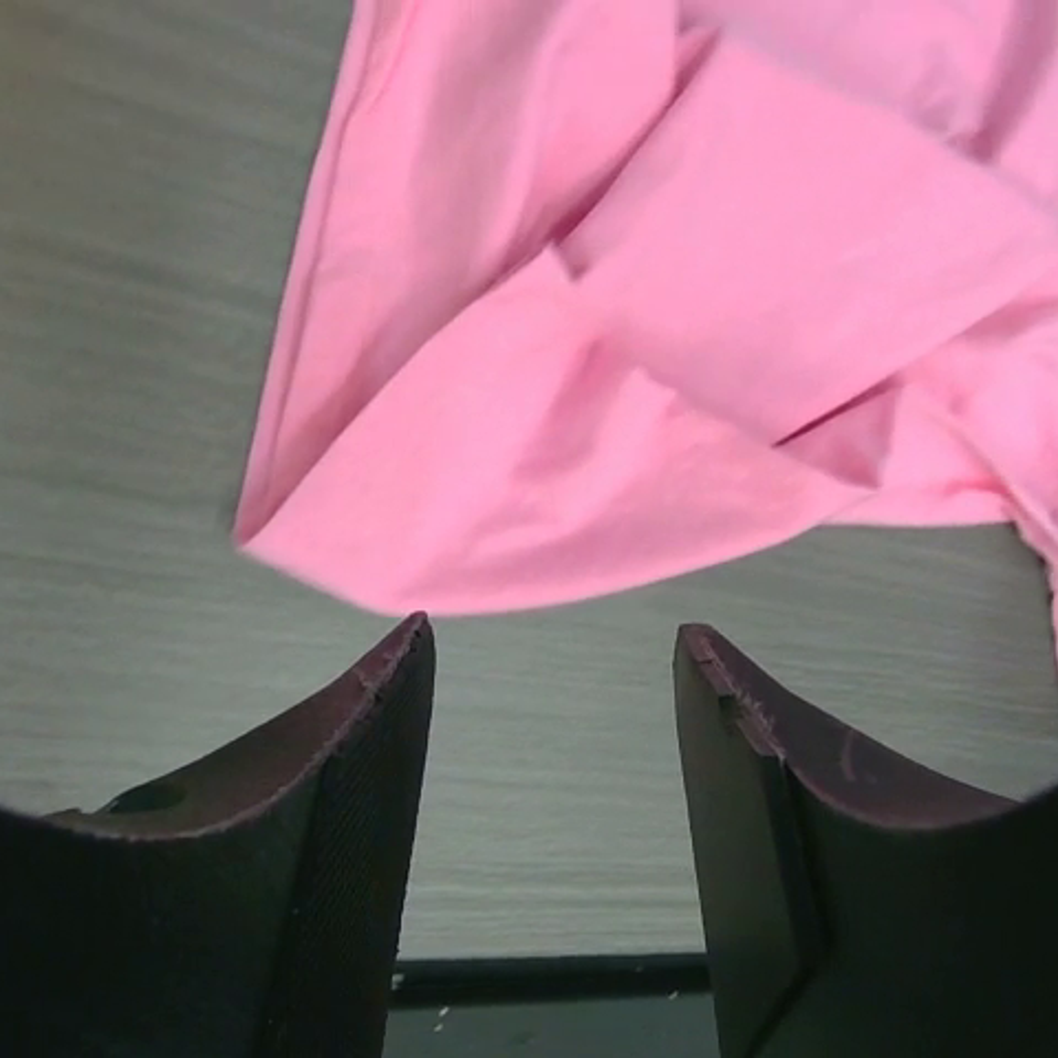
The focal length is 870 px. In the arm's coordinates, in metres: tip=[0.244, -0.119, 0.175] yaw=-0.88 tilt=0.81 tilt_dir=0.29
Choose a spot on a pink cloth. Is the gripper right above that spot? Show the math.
Pink cloth: at (673, 285)
Going straight down, the gripper lands at: (390, 524)
Error right in the picture ≈ 0.106 m
Error up in the picture ≈ 0.083 m
Picture right, in the arm's axes = (cos(yaw), sin(yaw)) = (cos(-0.88), sin(-0.88)) = (0.637, -0.771)
Picture up, in the arm's axes = (-sin(yaw), cos(yaw)) = (0.771, 0.637)
Move = error right × picture right + error up × picture up = 0.106 × (0.637, -0.771) + 0.083 × (0.771, 0.637) = (0.132, -0.029) m
Goal = tip + move = (0.244, -0.119) + (0.132, -0.029) = (0.376, -0.148) m
Length of the move = √(0.132² + (-0.029)²) = 0.135 m
Lined up (within 0.02 m)? 0.135 ≥ 0.02, so no
